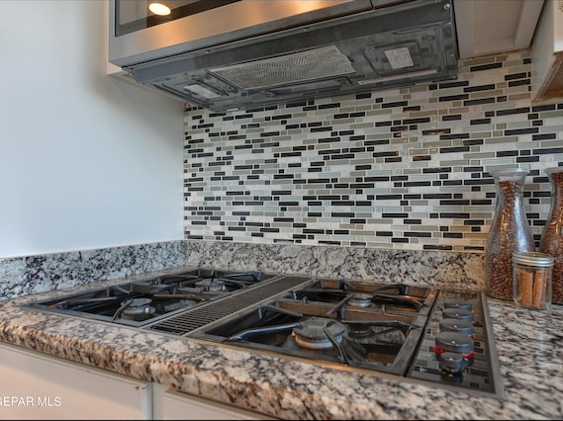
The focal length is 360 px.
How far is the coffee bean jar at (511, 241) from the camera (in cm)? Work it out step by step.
Endpoints: (516, 167), (507, 301)
Actual span ≈ 32.2 cm
Apparent span = √((516 - 507)² + (301 - 167)²) = 134 px
Depth = focal length × actual span / apparent span = 360 × 32.2 / 134 = 86.5 cm
